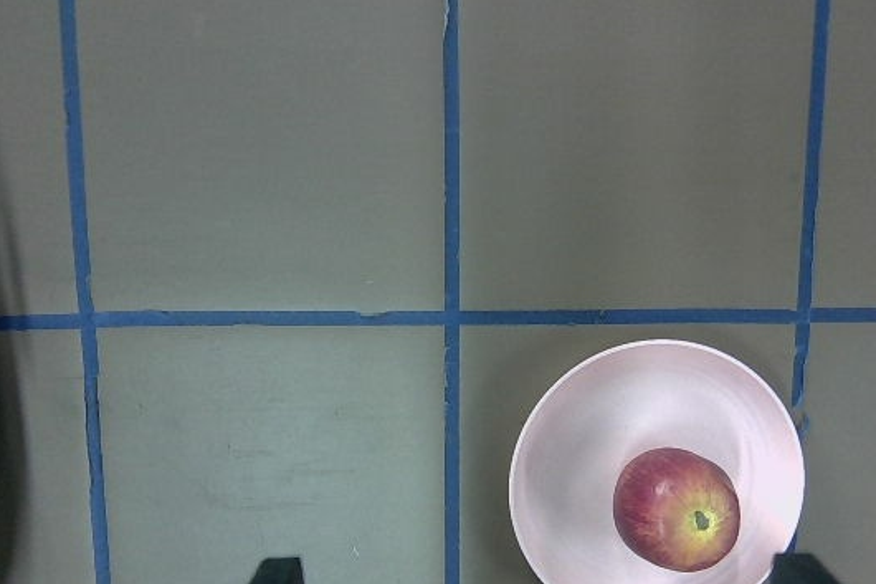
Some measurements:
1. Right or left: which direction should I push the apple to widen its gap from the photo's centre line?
right
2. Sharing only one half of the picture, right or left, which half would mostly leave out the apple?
left
